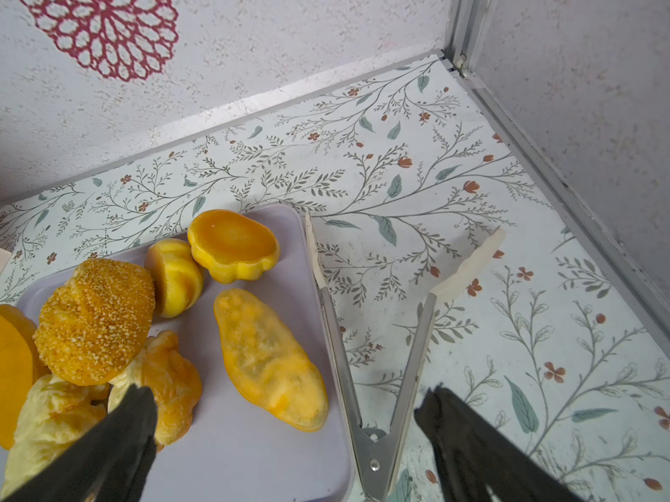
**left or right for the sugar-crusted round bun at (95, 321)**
Left!

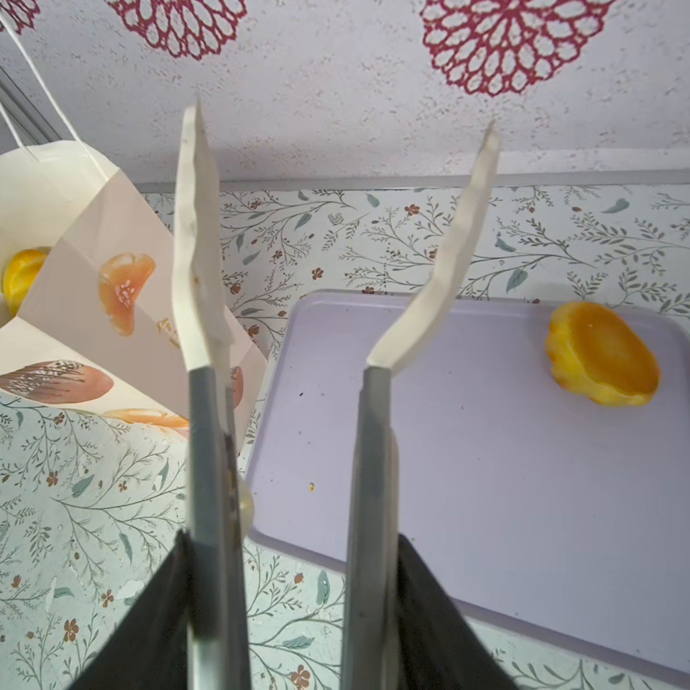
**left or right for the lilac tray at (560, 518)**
Right!

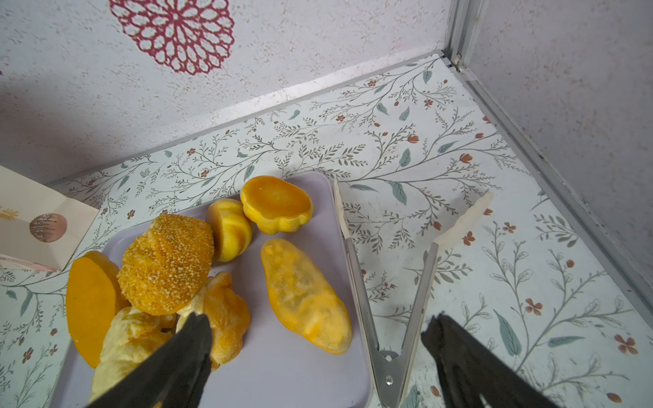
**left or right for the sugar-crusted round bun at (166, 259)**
Left!

